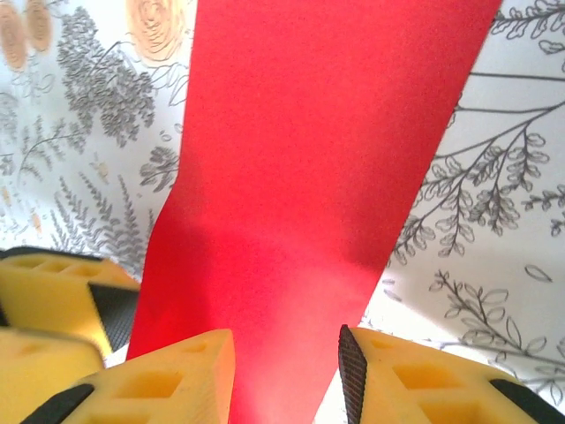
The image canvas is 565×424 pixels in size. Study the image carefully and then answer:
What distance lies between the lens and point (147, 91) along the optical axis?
0.149 meters

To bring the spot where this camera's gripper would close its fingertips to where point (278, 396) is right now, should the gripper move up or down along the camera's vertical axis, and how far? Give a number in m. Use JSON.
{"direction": "down", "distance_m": 0.041}

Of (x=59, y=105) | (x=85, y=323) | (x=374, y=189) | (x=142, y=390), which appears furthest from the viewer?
(x=59, y=105)

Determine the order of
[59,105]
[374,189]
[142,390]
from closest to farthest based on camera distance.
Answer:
[142,390]
[374,189]
[59,105]

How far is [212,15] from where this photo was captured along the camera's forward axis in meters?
0.118

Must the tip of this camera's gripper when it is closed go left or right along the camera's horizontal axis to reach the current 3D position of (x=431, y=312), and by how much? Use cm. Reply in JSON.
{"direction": "right", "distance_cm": 4.1}

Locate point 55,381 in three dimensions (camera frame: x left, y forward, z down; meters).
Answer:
(0.058, 0.086, 0.043)

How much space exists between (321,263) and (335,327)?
0.92 inches

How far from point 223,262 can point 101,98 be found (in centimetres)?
10.7

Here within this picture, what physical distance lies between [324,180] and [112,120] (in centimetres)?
12.1

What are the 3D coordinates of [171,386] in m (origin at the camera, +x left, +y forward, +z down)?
(0.024, 0.071, 0.036)

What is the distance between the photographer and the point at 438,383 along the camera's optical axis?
0.069m

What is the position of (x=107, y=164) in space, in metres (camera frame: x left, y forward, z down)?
(0.095, 0.183, -0.025)

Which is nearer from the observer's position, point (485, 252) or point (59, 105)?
point (485, 252)

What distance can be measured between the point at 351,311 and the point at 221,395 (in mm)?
53

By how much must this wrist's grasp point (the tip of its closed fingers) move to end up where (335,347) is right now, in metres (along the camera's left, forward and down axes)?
(-0.017, 0.028, 0.012)

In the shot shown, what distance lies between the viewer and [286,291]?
0.127 metres

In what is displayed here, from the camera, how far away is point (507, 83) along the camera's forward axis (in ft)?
0.248

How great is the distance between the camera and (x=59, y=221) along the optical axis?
0.239 metres

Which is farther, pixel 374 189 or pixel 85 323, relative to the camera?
pixel 85 323

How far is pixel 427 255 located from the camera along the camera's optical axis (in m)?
0.095

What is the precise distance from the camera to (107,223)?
0.198m

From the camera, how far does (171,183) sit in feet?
0.506

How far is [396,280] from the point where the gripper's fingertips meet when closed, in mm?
37

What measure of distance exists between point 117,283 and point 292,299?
0.218ft

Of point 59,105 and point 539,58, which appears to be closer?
point 539,58

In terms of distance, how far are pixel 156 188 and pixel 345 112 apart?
101mm
